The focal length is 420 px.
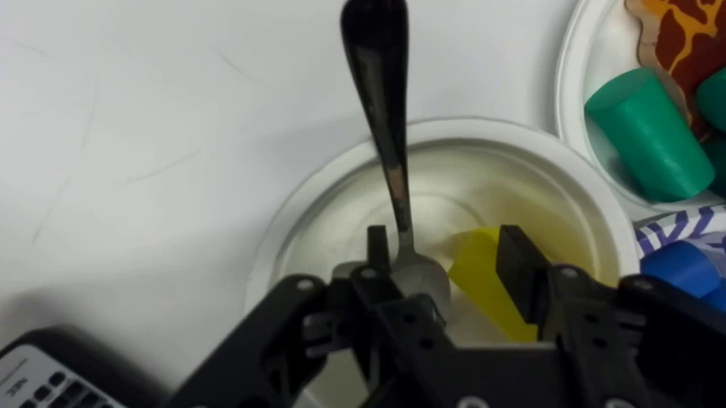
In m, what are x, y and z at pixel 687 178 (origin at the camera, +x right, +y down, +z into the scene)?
(0.144, -0.012, 0.187)

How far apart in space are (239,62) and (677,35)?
19.6 cm

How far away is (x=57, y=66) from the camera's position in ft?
0.571

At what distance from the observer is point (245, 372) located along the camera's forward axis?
86mm

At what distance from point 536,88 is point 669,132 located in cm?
5.9

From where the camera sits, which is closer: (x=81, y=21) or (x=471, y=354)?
(x=471, y=354)

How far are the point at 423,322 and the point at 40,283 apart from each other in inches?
7.71

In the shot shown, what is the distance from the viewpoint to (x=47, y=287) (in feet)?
0.649

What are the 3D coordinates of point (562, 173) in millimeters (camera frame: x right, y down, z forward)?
(72, -12, 152)

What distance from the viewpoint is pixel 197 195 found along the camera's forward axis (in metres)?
0.195

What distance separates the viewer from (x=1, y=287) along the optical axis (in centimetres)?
19.5

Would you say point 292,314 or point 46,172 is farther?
point 46,172

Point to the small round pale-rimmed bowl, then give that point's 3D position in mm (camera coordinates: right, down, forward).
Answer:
(465, 130), at (36, -27, 148)

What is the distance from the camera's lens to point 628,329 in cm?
11.4

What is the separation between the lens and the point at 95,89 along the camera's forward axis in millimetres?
178

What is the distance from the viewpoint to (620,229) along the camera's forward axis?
0.155 m

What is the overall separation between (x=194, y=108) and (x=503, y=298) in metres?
0.155

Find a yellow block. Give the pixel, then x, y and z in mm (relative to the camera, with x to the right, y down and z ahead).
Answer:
(485, 286), at (50, 34, 174)

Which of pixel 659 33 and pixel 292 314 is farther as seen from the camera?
pixel 659 33

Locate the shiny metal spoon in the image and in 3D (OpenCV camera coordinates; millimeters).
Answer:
(391, 148), at (9, -19, 139)
